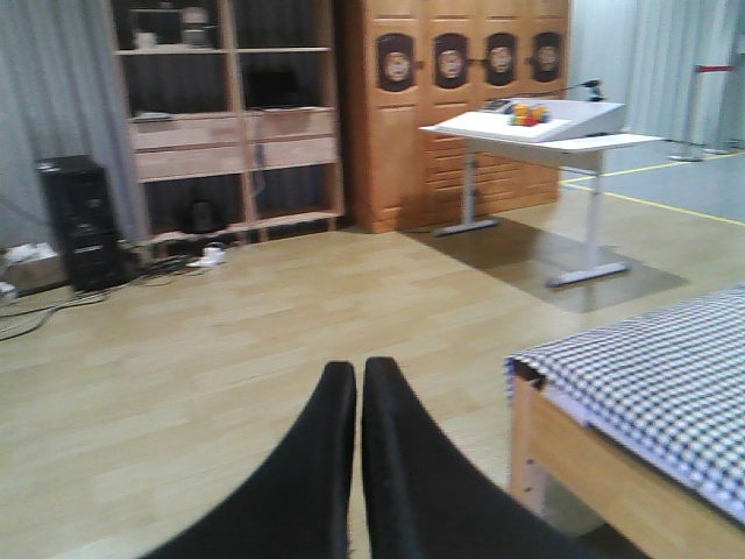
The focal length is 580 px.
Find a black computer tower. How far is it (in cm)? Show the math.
Location: (82, 223)
Endpoints: (66, 156), (103, 288)
Span in the image = sqrt((103 - 66)^2 + (288 - 156)^2) = 137 px
Actual span ≈ 72.6 cm
Depth = focal length * actual span / span in the image = 580 * 72.6 / 137 = 307.4 cm
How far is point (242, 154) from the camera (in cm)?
339.1
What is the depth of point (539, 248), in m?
3.32
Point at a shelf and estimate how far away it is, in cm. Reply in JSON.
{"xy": [234, 114], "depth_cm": 331.2}
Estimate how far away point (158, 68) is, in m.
3.41
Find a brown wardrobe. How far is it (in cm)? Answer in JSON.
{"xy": [466, 94], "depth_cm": 377.4}
